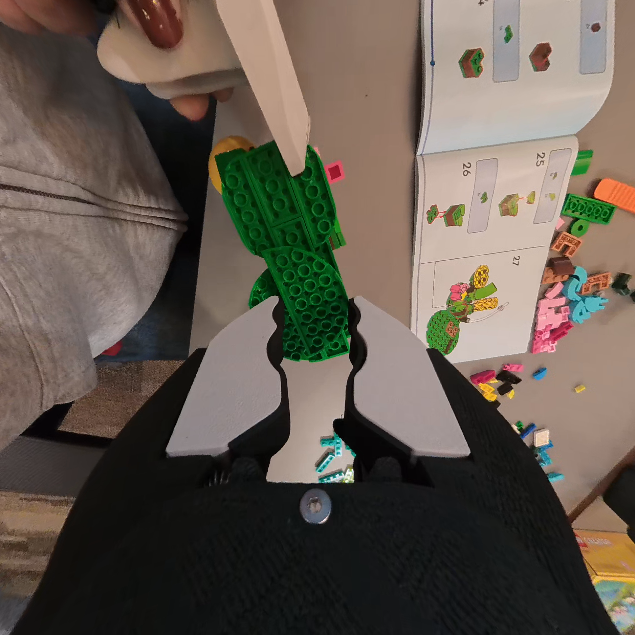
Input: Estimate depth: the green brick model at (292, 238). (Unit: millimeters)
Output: 132 millimeters
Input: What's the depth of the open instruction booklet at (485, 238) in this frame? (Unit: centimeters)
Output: 23.5 centimeters
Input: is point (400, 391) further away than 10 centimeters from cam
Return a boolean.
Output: False
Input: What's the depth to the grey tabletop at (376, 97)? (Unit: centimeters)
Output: 19.2 centimeters
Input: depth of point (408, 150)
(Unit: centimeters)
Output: 20.7 centimeters
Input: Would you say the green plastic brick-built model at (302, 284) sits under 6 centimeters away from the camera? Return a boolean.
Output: False
